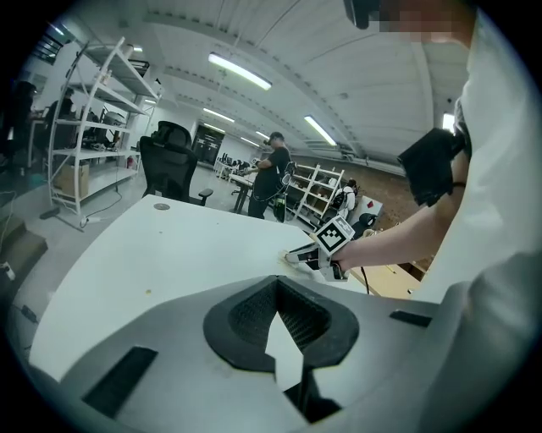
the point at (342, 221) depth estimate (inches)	12
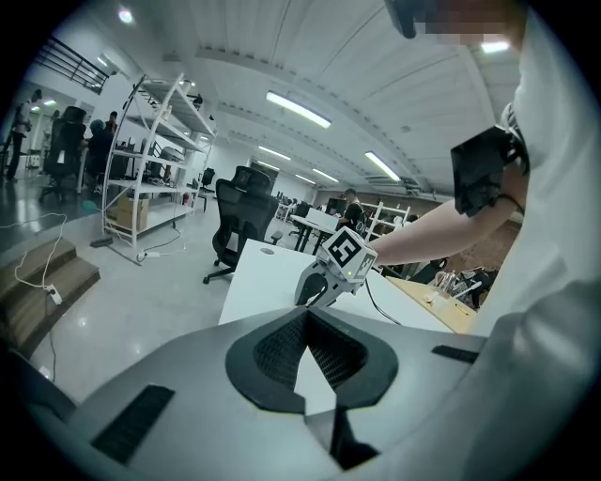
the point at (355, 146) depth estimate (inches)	121
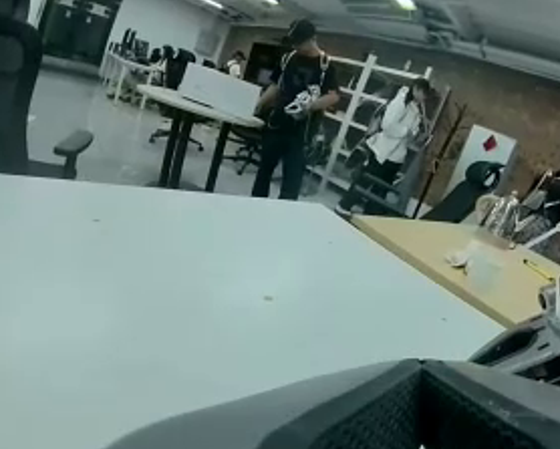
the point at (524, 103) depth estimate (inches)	104
